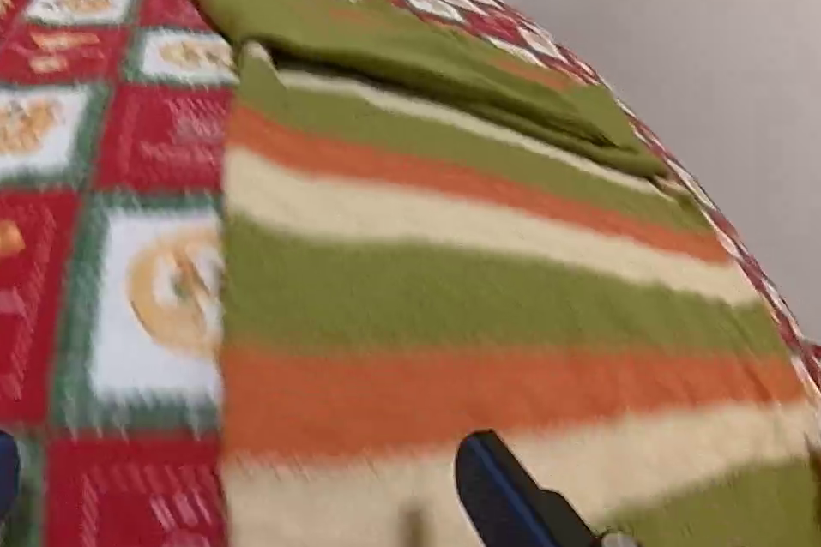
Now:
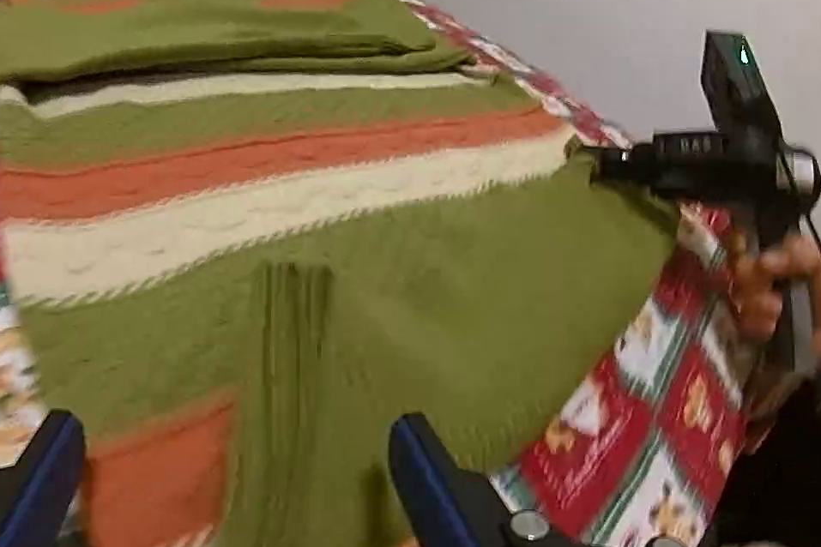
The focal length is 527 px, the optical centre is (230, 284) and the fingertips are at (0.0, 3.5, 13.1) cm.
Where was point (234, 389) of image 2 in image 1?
[394, 355]
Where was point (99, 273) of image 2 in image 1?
[306, 219]
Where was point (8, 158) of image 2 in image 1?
[246, 101]
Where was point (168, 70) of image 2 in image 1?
[400, 86]
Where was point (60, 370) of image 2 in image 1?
[246, 281]
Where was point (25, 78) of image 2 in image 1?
[274, 44]
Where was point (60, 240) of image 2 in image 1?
[278, 181]
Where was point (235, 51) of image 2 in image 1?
[463, 90]
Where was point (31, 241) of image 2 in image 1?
[252, 172]
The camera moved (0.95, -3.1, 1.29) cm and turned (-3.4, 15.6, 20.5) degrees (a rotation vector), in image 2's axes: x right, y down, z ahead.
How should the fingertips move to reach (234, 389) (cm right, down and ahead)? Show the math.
Match in image 1: (394, 355)
Lens distortion: small
With the camera's turn undone = (394, 355) rotated by (3.4, -15.6, -20.5) degrees = (256, 287)
Disparity in y = 287 − 389 = -102 px
Pixels from centre = 287 − 284 = 3 px
Depth = (focal length × move down − pixels from centre × move ahead) ÷ disparity = (527 × (-3.1) − 3 × 1.29) ÷ (-102) = (-1633.7 − 3.87) ÷ (-102) = -1637.57 ÷ (-102) = 16.1 cm
Right of the camera = (x − centre x) × depth ÷ focal length = (234 − 230) × 16.1 ÷ 527 = 0.1 cm
Down from the camera = (y − centre y) × depth ÷ focal length = (389 − 284) × 16.1 ÷ 527 = 3.2 cm
Offset = (right, down, depth) − fingertips = (0.1, 3.2, 16.1) − (0.0, 3.5, 13.1) = (0.1, -0.3, 3.0) cm
Between the fingers? no
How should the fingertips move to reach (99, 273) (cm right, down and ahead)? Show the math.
Match in image 1: (306, 219)
Lens distortion: small
With the camera's turn undone = (306, 219) rotated by (3.4, -15.6, -20.5) degrees = (131, 190)
Disparity in y = 190 − 273 = -83 px
Pixels from centre = 190 − 284 = -94 px
Depth = (focal length × move down − pixels from centre × move ahead) ÷ disparity = (527 × (-3.1) − (-94) × 1.29) ÷ (-83) = (-1633.7 − (-121.26)) ÷ (-83) = -1512.44 ÷ (-83) = 18.2 cm
Right of the camera = (x − centre x) × depth ÷ focal length = (99 − 230) × 18.2 ÷ 527 = -4.5 cm
Down from the camera = (y − centre y) × depth ÷ focal length = (273 − 284) × 18.2 ÷ 527 = -0.4 cm
Offset = (right, down, depth) − fingertips = (-4.5, -0.4, 18.2) − (0.0, 3.5, 13.1) = (-4.5, -3.9, 5.1) cm
Between the fingers? no
